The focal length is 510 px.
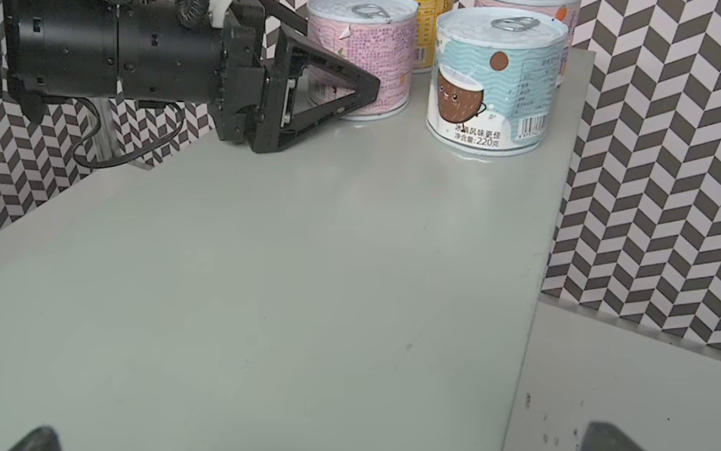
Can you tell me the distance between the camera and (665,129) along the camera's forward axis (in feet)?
1.90

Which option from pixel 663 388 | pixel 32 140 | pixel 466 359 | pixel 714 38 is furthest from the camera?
pixel 32 140

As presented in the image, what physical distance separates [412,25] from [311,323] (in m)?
0.21

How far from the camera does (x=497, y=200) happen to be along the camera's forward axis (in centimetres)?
26.6

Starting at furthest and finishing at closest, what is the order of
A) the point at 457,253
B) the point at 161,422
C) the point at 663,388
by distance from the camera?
1. the point at 663,388
2. the point at 457,253
3. the point at 161,422

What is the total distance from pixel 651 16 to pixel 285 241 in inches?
18.85

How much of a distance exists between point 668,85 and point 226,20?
1.602 ft

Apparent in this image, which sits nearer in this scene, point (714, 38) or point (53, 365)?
point (53, 365)

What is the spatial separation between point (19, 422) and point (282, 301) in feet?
0.32

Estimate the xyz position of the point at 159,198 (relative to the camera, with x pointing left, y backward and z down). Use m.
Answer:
(0.105, -0.254, -0.013)

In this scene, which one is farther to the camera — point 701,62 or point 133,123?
point 133,123

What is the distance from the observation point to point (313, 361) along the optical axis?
184 mm

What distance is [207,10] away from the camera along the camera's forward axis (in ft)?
0.82

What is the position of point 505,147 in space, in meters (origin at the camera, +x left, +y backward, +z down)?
(-0.082, -0.303, -0.044)

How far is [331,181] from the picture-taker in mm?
273

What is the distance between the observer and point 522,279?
22.2 cm

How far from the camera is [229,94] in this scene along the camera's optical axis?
267 millimetres

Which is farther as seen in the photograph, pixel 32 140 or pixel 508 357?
pixel 32 140

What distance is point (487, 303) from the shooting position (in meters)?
0.21

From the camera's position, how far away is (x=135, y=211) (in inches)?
9.60

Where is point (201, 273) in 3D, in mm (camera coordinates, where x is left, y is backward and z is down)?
(68, -214, 20)

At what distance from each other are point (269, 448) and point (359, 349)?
1.82 inches

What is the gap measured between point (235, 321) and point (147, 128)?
80.1cm
